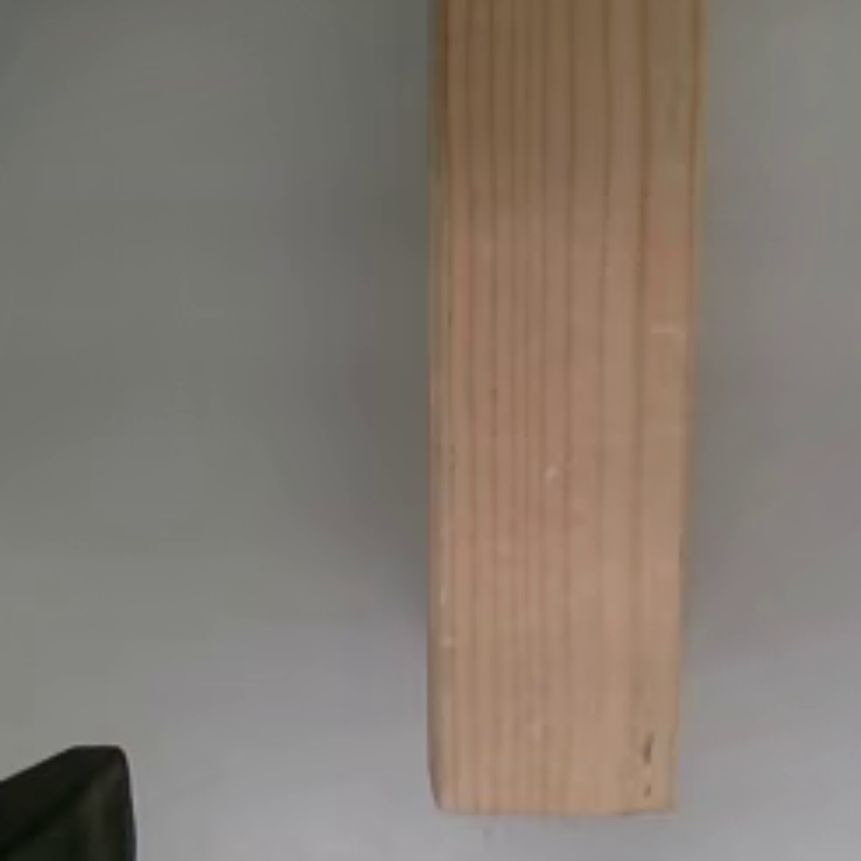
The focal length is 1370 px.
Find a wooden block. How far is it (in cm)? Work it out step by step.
Position in the image: (572, 12)
Endpoints: (431, 354), (686, 359)
Size in pixels = √((686 - 431)² + (359 - 354)²) = 255 px
True size ≈ 3.4 cm
Depth = focal length · true size / size in pixels = 1370 · 3.4 / 255 = 18.3 cm
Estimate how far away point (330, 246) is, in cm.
24.3
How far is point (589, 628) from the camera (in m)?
0.193
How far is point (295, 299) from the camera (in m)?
0.246
